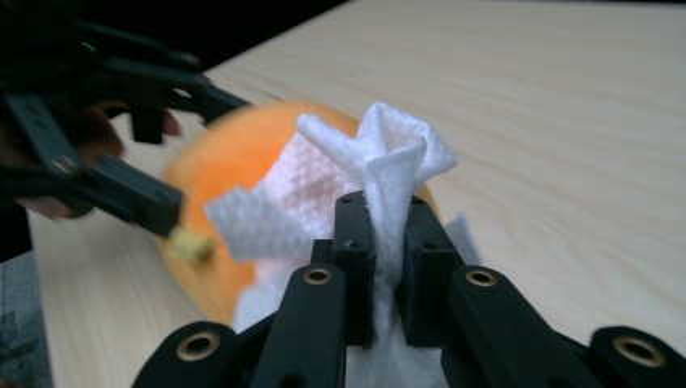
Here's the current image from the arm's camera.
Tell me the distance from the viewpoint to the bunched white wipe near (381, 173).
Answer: From the viewpoint of this photo, the bunched white wipe near (381, 173) is 8.8 cm away.
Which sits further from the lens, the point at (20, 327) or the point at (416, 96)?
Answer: Between the point at (416, 96) and the point at (20, 327), the greater distance from the camera belongs to the point at (20, 327).
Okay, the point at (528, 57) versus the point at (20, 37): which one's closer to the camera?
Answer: Checking the point at (528, 57) against the point at (20, 37), the one with less depth is the point at (20, 37).
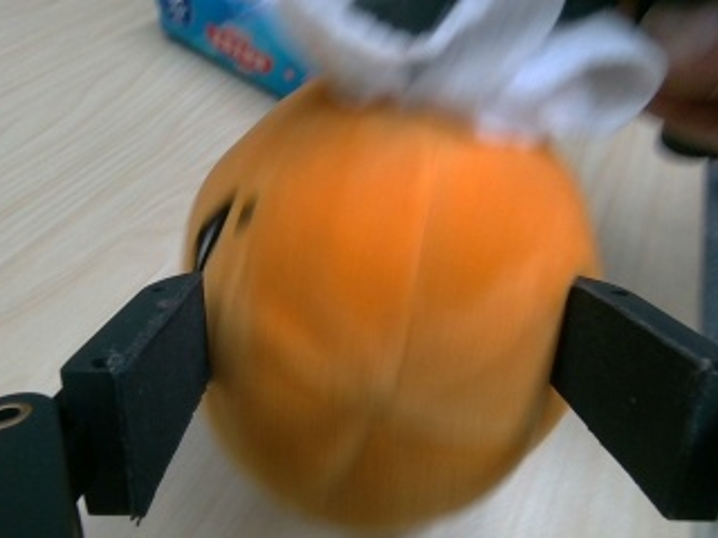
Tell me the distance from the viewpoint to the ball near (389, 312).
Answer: From the viewpoint of this photo, the ball near (389, 312) is 8.2 cm away.
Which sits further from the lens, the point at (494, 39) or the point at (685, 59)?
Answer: Between the point at (685, 59) and the point at (494, 39), the greater distance from the camera belongs to the point at (685, 59).
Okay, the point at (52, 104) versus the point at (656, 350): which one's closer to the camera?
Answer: Checking the point at (52, 104) against the point at (656, 350), the one with less depth is the point at (656, 350).
